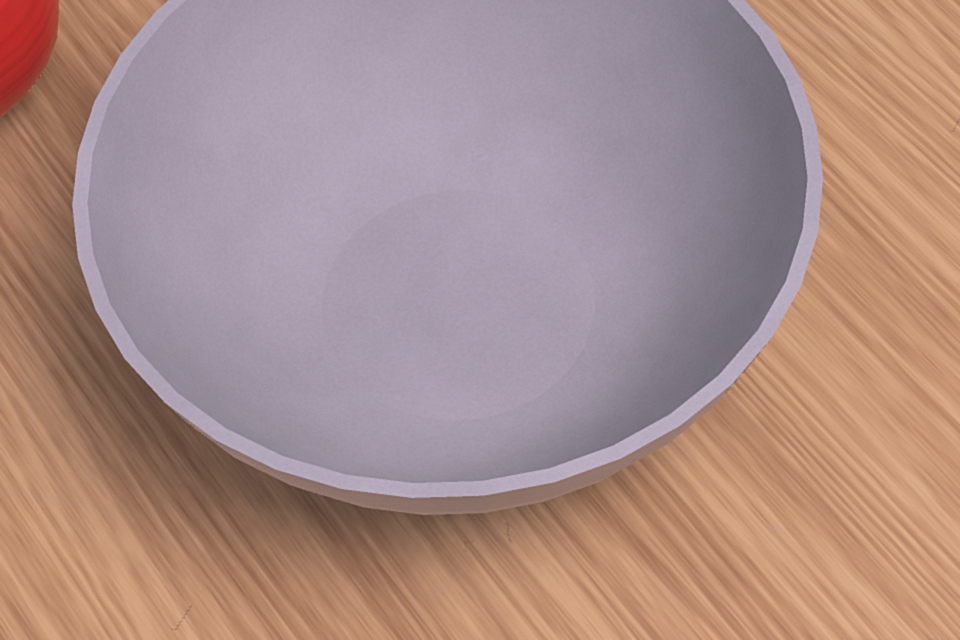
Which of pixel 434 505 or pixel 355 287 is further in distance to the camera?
pixel 355 287

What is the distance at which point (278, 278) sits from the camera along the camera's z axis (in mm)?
470

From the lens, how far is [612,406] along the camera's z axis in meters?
0.445

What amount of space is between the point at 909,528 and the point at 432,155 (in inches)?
5.38

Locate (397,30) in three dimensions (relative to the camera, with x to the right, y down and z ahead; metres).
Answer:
(-0.019, -0.065, 0.480)

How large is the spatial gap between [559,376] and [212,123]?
94 millimetres

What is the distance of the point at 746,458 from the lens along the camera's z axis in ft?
1.469

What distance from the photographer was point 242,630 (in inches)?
16.98

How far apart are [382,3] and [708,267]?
0.096 metres

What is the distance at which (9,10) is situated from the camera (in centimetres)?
46.8

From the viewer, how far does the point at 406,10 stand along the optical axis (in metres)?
0.478

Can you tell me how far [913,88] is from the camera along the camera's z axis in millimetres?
498

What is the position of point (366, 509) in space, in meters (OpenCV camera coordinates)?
(-0.024, 0.040, 0.445)

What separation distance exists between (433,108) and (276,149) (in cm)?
3.8

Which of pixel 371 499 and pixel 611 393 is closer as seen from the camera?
pixel 371 499

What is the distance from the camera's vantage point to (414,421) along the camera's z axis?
0.451 m

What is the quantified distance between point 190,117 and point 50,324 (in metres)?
0.057

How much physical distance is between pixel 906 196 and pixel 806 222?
76 millimetres

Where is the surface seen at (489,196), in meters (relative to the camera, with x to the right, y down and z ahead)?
(0.002, -0.028, 0.482)

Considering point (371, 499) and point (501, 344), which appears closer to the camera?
point (371, 499)

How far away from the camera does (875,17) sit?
510mm
